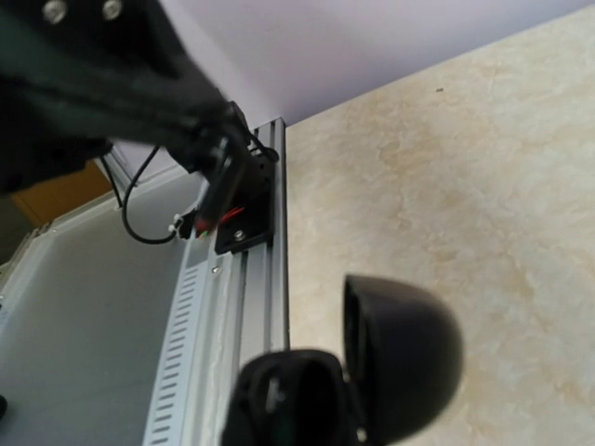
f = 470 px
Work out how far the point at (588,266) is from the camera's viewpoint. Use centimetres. about 30 cm
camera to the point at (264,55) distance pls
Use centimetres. about 70 cm
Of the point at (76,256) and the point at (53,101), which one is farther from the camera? the point at (76,256)
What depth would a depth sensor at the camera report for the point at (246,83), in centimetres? about 73 cm
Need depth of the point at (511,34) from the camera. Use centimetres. about 68 cm
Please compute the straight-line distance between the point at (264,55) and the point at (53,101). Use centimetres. about 63 cm
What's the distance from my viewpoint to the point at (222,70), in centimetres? about 72 cm
